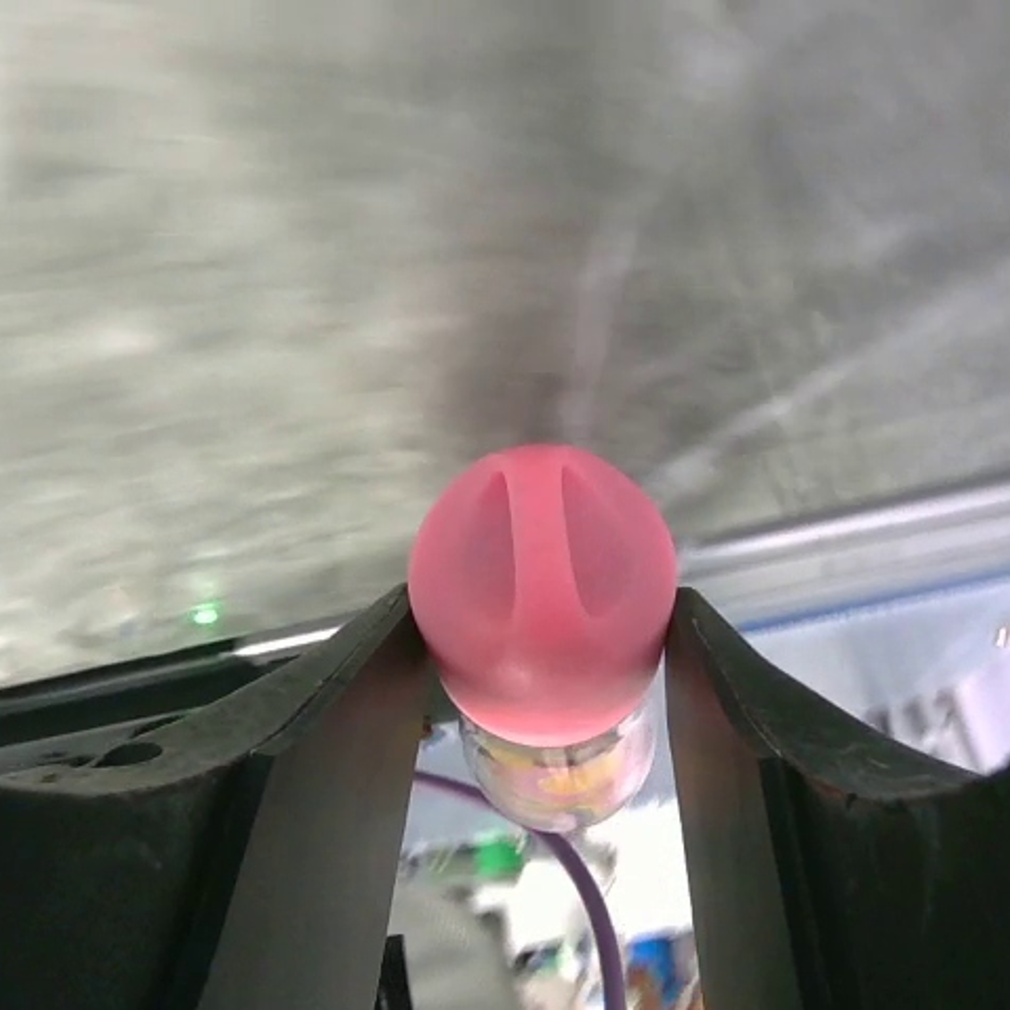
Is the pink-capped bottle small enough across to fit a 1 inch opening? Nope.
